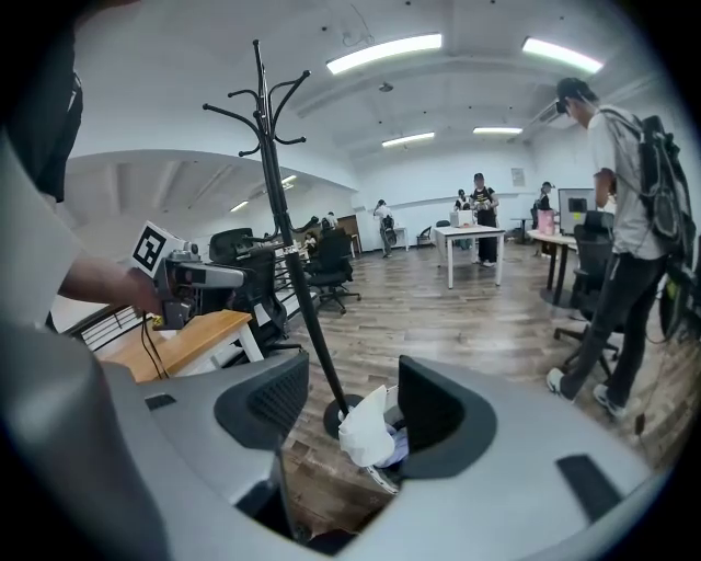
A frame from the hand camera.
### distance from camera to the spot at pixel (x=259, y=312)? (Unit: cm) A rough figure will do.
It's roughly 107 cm from the lens.

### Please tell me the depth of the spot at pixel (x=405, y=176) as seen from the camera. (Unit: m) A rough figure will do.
It's 4.34 m away.

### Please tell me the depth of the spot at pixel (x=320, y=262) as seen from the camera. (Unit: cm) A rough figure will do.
About 247 cm.

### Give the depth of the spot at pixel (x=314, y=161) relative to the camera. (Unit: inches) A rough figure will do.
Roughly 111 in.

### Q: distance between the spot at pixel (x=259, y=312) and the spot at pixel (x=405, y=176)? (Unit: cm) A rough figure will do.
Approximately 511 cm.

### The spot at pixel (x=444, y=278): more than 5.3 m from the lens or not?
no

